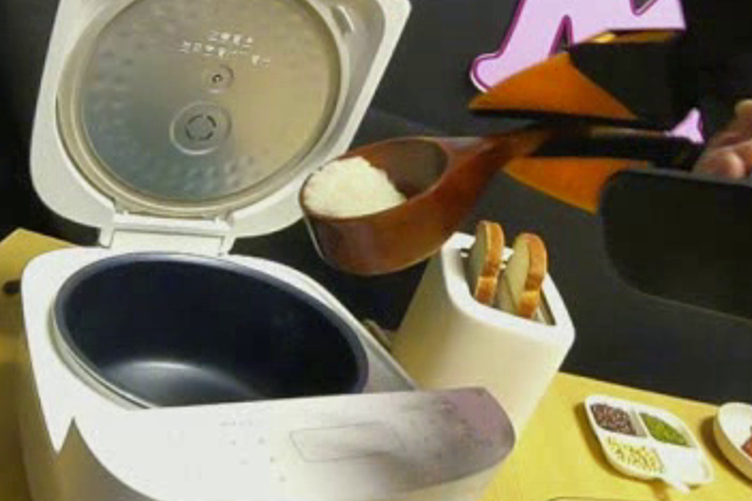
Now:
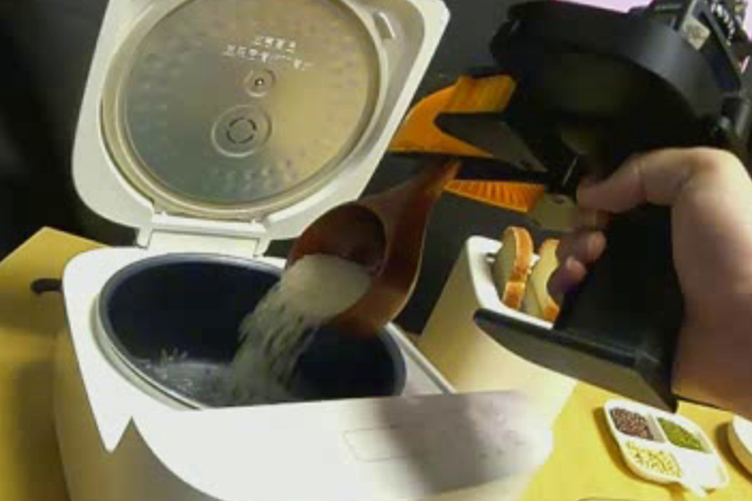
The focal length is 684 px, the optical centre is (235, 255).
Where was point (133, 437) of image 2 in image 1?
[76, 438]
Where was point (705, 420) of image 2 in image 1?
[689, 414]
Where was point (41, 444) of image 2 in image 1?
[7, 445]
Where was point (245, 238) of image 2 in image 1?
[209, 236]
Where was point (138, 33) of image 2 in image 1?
[92, 31]
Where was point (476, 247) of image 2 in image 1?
[454, 242]
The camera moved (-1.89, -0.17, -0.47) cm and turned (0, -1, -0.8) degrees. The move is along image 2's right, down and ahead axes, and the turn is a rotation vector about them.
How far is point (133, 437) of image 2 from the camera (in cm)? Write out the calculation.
In image 1: (76, 438)
Lens distortion: too large to triangulate
Estimated depth ≈ 26.9 cm
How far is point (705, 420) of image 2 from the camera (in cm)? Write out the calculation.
In image 1: (689, 414)
Lens distortion: too large to triangulate
Estimated depth ≈ 74.8 cm
